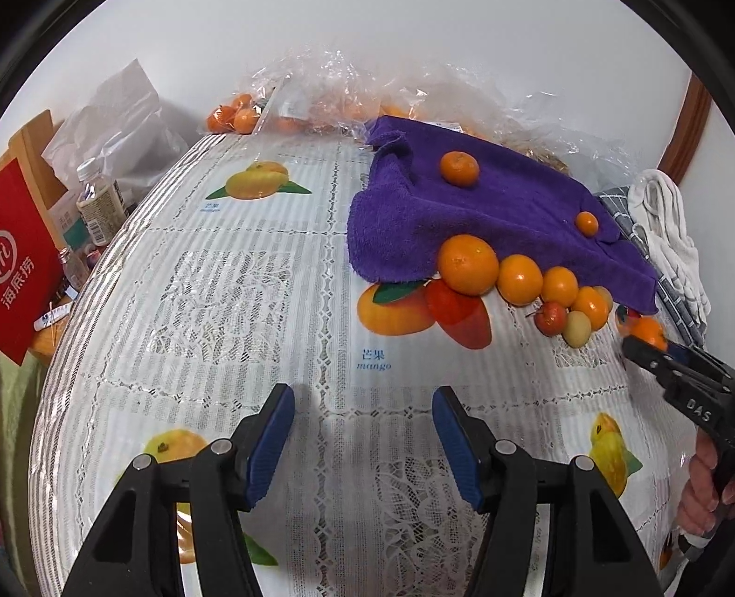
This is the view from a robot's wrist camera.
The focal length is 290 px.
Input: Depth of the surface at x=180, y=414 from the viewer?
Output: About 4.0 in.
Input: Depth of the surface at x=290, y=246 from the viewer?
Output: About 7.0 in.
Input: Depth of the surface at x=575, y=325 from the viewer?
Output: About 6.2 in.
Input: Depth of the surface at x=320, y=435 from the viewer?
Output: About 4.4 in.
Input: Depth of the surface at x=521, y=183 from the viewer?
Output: About 12.8 in.
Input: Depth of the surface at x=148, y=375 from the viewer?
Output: About 4.3 in.
